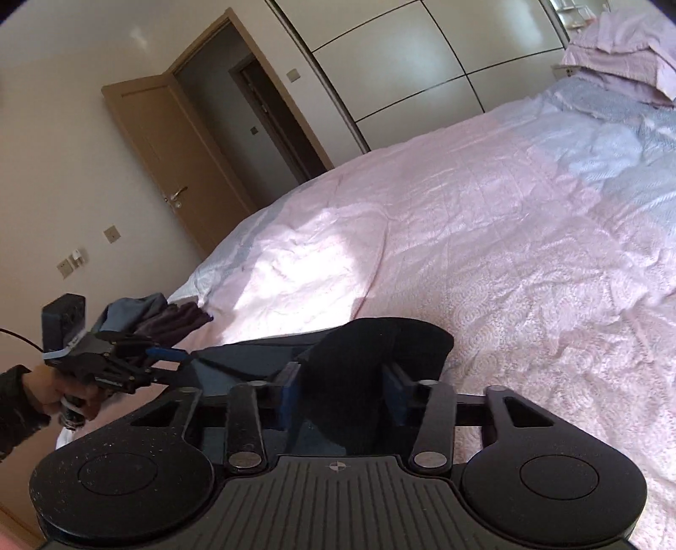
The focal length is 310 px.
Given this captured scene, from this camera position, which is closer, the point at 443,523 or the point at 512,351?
the point at 443,523

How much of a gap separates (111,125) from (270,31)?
4.509ft

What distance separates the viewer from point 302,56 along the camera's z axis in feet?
6.031

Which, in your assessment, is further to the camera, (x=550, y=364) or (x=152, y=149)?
(x=152, y=149)

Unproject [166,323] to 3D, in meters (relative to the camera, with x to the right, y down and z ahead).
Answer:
(-0.397, 0.068, 0.637)

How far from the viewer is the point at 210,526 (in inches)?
1.52

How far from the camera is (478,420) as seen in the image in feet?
0.265

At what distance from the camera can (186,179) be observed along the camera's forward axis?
2053 millimetres

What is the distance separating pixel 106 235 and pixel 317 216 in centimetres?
150.2

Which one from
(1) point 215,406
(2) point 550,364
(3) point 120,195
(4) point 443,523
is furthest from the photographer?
(3) point 120,195

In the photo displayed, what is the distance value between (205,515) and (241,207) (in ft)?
8.853

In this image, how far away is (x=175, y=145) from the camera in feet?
6.611

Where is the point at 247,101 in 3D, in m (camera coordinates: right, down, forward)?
(-1.062, -2.185, 2.989)

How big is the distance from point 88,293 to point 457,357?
1.880 metres

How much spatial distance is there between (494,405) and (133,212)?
2.230 m

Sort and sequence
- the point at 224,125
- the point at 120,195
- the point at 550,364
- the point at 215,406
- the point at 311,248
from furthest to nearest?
the point at 224,125 > the point at 120,195 > the point at 311,248 > the point at 550,364 > the point at 215,406

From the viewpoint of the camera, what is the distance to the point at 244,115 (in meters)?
3.106

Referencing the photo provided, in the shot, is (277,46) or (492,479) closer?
(492,479)

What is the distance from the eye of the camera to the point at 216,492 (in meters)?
0.048

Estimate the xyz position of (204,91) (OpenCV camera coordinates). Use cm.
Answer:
(-164.2, -243.1, 294.3)

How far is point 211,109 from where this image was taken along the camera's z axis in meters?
3.096

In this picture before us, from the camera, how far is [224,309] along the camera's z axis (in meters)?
0.668

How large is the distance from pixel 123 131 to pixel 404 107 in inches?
79.08
